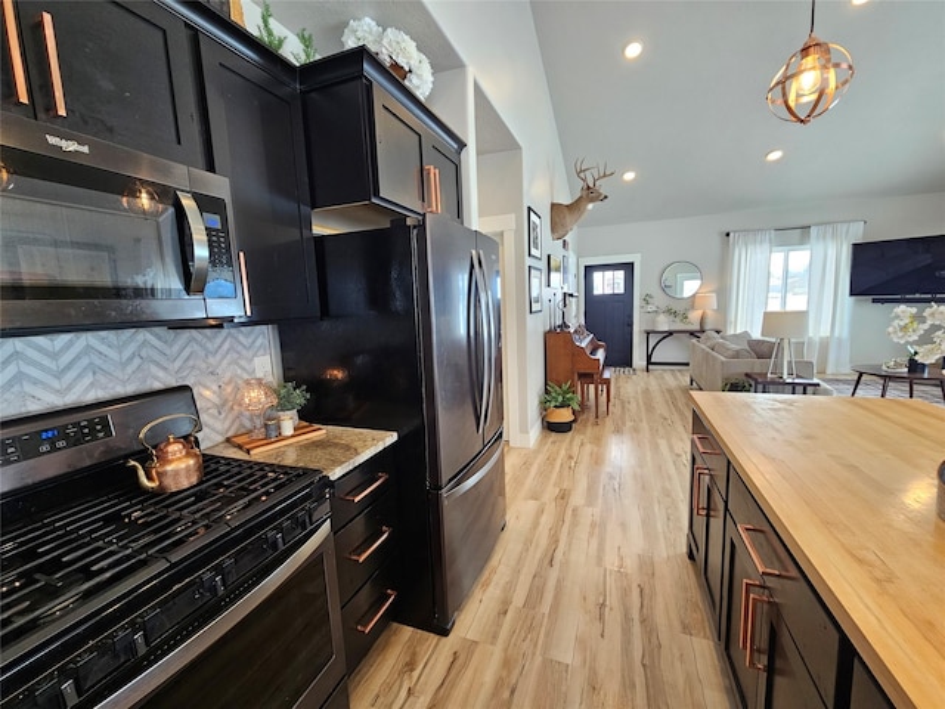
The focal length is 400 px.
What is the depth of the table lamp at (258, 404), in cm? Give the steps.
Endpoints: (256, 377), (256, 438)
True span ≈ 22.8 cm
Span in pixels = 438 − 377 = 61 px
Distance = focal length × true span ÷ span in pixels = 400 × 22.8 ÷ 61 = 149.5 cm
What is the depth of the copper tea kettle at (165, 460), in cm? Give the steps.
Endpoints: (164, 415), (164, 493)
True span ≈ 21.0 cm
Span in pixels = 493 − 415 = 78 px
Distance = focal length × true span ÷ span in pixels = 400 × 21.0 ÷ 78 = 107.7 cm
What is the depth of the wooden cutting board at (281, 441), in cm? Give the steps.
Endpoints: (232, 446), (325, 428)
True span ≈ 35.2 cm
Span in pixels = √((325 − 232)² + (446 − 428)²) = 95 px
Distance = focal length × true span ÷ span in pixels = 400 × 35.2 ÷ 95 = 148.2 cm
